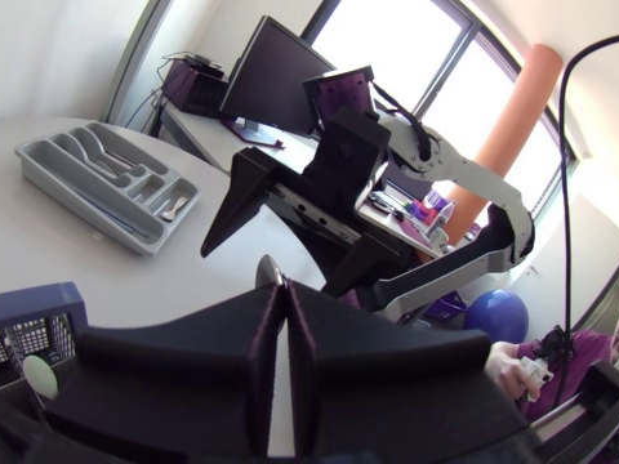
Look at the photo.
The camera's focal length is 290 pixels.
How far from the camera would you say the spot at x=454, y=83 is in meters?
2.141 m

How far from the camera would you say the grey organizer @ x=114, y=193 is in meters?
0.445 m

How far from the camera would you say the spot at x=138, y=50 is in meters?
0.617 m

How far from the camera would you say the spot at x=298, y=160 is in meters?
1.503 m

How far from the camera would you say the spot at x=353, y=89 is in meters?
0.210 m

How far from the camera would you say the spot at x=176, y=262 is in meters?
0.474 m

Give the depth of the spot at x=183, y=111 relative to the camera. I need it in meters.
1.132 m

